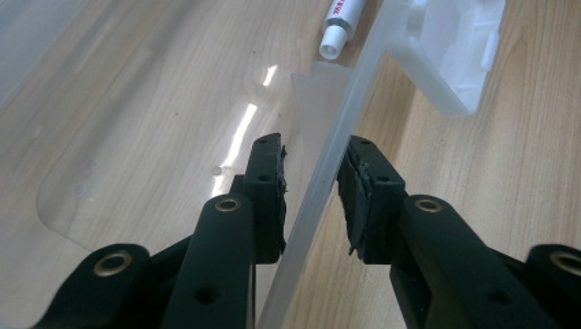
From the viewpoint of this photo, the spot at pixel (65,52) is 229 mm away.
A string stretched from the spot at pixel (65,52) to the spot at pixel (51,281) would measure 170 mm.
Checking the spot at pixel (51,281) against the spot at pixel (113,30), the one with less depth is the spot at pixel (51,281).
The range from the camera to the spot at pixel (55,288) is 168 mm.
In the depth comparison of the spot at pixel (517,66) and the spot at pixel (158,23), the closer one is the spot at pixel (517,66).
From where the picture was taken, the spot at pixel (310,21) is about 217 mm away.
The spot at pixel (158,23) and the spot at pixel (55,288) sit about 193 mm from each other.
